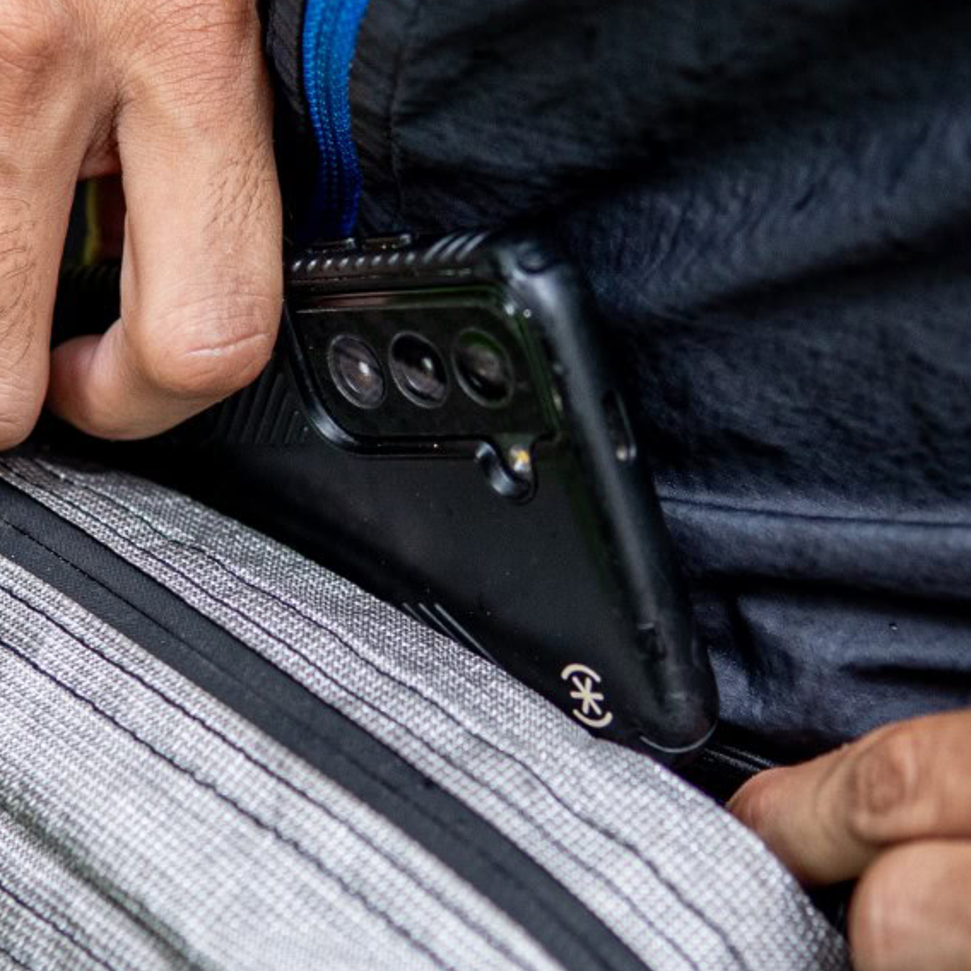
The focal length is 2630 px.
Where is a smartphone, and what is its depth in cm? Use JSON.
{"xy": [455, 469], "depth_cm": 37.9}
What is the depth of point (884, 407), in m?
0.348
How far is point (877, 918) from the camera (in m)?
0.337
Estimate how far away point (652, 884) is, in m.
0.343
